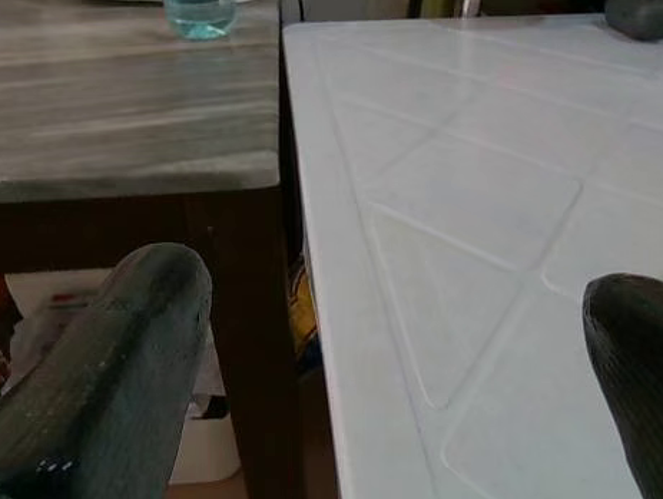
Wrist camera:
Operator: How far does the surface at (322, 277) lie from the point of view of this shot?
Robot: about 27 centimetres
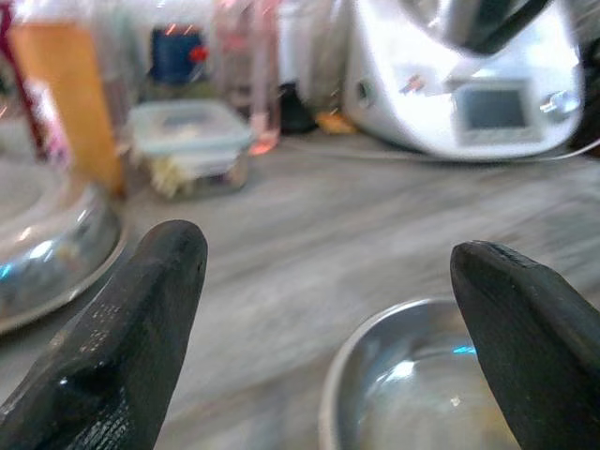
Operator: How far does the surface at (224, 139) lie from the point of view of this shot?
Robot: about 34 centimetres
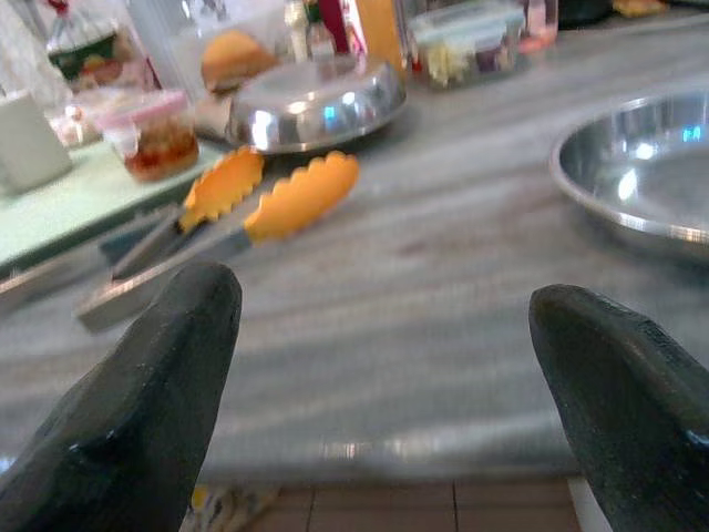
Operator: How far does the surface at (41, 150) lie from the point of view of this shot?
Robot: about 46 centimetres
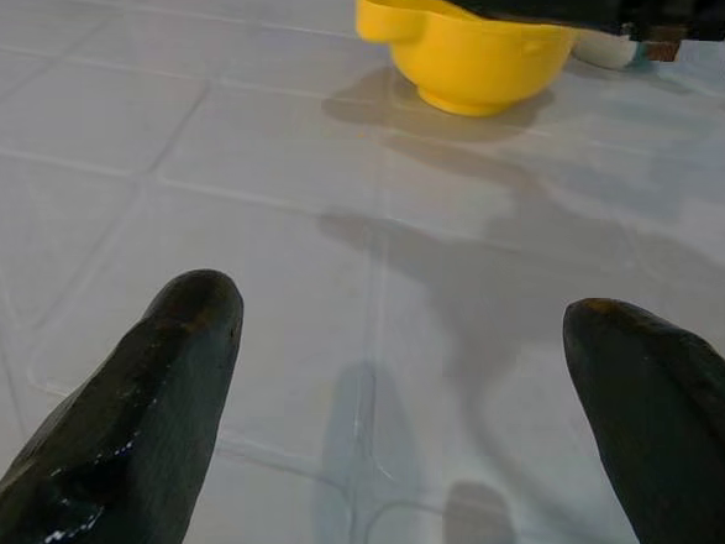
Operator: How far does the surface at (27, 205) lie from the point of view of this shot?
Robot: about 21 centimetres
